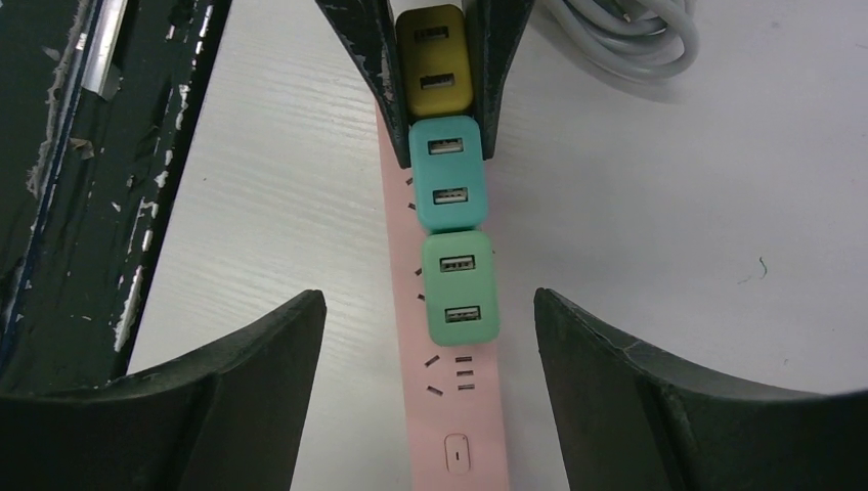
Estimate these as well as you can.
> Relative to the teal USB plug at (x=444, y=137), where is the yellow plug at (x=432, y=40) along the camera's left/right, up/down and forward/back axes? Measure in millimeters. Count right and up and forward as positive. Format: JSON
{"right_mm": -4, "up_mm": 36, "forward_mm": 2}
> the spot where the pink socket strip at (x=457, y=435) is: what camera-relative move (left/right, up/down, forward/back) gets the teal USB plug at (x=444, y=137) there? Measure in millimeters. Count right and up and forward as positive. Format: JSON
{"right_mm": 7, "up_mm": -124, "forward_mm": 41}
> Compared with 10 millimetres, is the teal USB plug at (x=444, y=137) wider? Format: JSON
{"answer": true}
